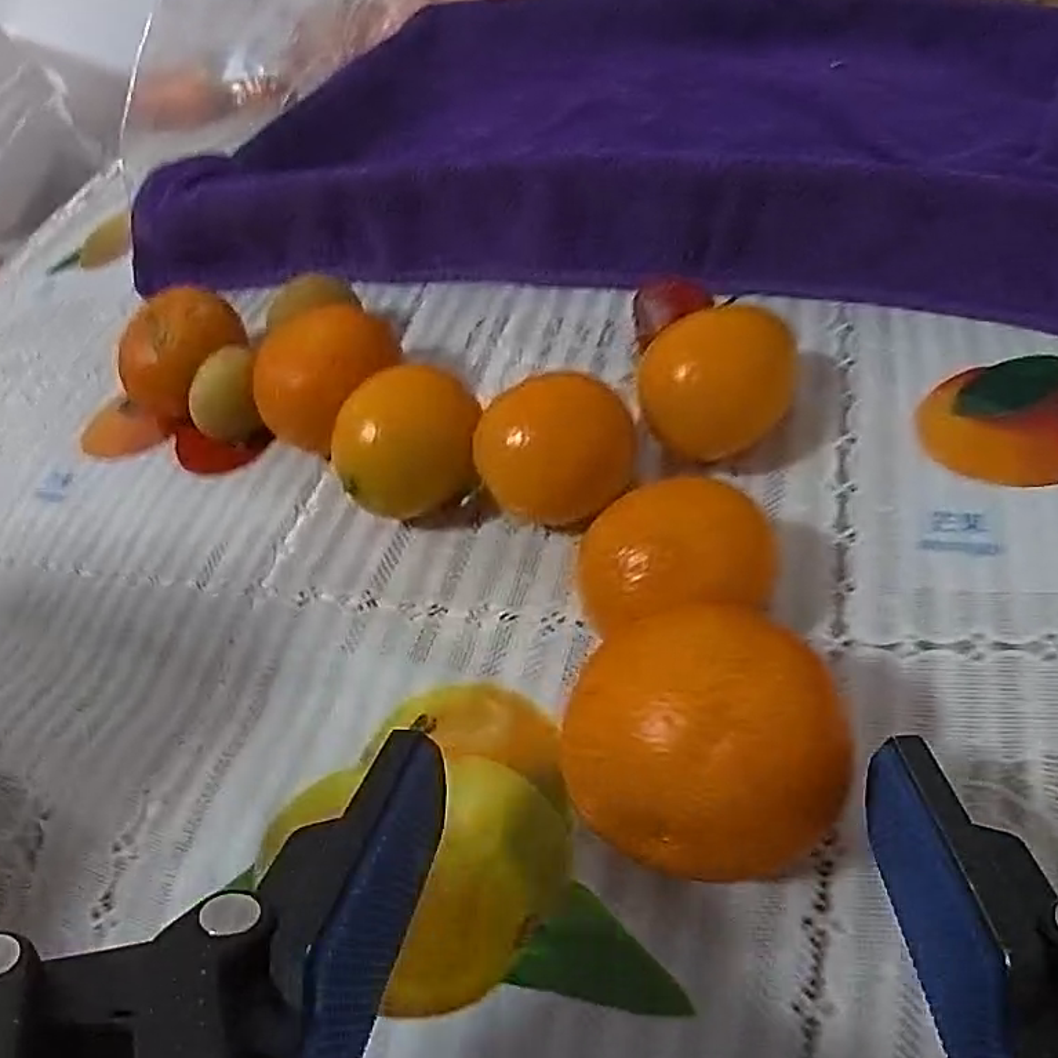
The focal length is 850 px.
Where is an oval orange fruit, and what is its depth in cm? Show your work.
Location: (701, 735)
Endpoints: (562, 742), (850, 742)
Apparent size = 850 - 562 = 288 px
Real size ≈ 4.1 cm
Depth = focal length × real size / apparent size = 850 × 4.1 / 288 = 12.1 cm
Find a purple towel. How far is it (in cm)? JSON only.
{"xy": [654, 100], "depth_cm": 32.0}
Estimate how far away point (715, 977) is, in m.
0.12
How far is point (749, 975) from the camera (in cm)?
11.4
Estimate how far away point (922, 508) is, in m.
0.17
